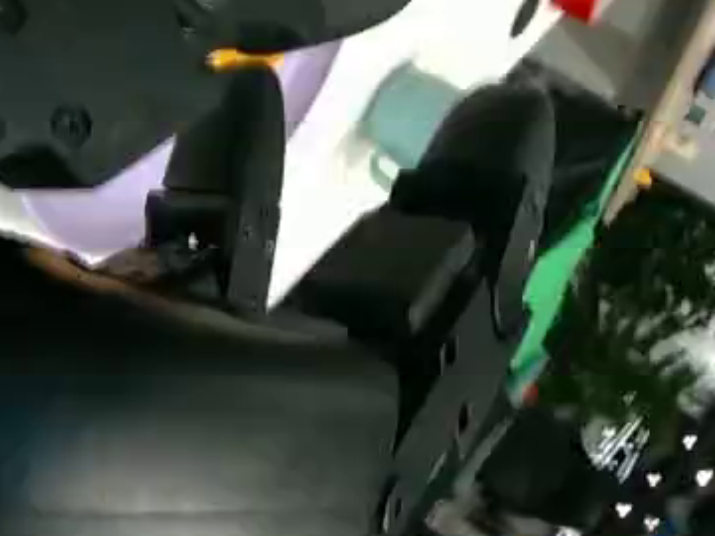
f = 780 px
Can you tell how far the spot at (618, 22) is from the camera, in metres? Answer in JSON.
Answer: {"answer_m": 2.30}
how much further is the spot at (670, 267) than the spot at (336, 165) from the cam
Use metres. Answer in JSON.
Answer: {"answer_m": 3.83}
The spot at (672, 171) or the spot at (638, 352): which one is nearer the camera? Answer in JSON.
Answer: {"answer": "spot at (672, 171)"}
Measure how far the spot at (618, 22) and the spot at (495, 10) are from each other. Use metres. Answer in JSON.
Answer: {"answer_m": 1.85}
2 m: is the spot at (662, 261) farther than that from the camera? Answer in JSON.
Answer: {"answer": true}
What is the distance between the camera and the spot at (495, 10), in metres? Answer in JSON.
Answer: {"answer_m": 0.66}
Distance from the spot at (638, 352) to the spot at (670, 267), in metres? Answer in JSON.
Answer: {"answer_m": 0.55}
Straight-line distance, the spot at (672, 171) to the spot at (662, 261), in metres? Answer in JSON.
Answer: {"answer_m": 1.79}
